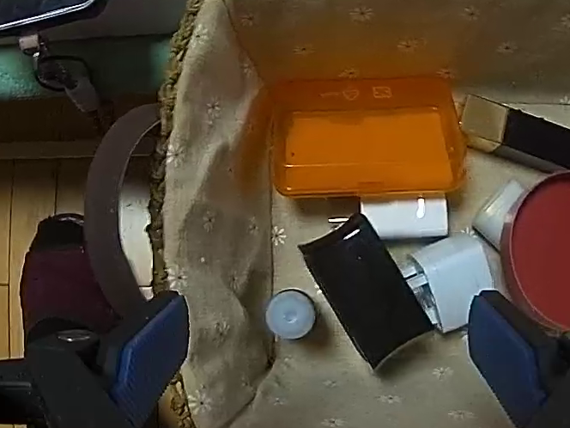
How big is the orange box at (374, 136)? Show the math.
Physical size ~ 8.9 cm
Endpoints: (272, 139), (462, 135)
Apparent size = sqrt((462 - 272)**2 + (139 - 135)**2) = 190 px
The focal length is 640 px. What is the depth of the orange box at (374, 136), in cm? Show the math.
Depth = focal length * physical size / apparent size = 640 * 8.9 / 190 = 30.0 cm
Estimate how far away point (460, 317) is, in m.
0.269
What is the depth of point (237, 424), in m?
0.215
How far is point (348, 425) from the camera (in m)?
0.234
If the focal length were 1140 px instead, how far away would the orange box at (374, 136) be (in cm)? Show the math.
Depth = focal length * physical size / apparent size = 1140 * 8.9 / 190 = 53.4 cm
